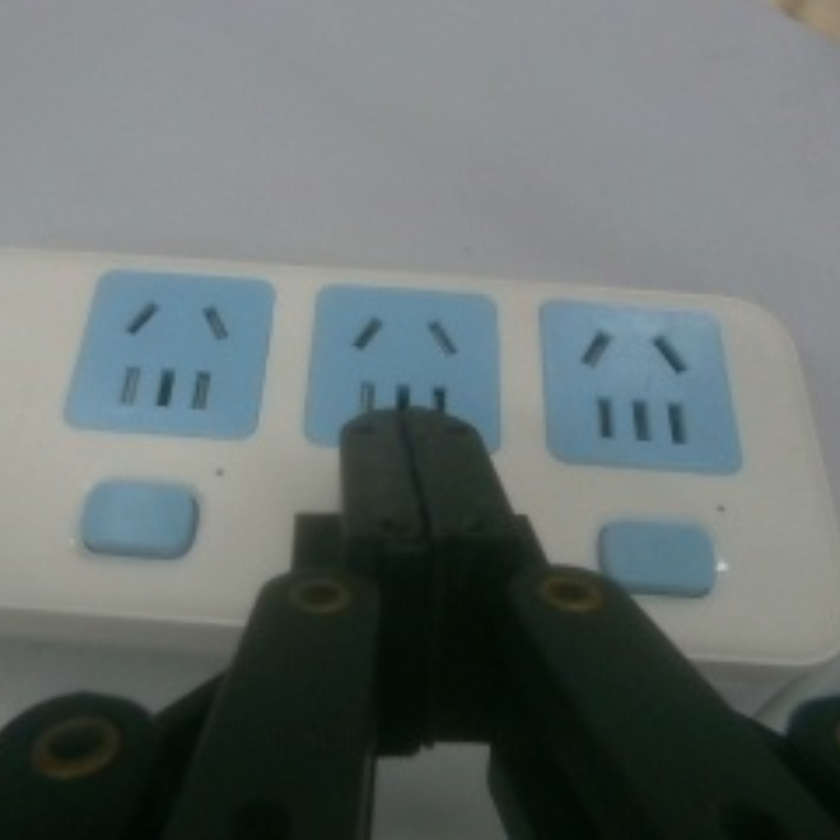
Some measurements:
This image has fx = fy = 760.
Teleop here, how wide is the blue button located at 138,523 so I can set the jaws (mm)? My estimate is 12 mm.
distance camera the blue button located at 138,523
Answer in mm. The depth is 123 mm.
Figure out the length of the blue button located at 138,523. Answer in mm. I'd put the blue button located at 138,523 at 19 mm.
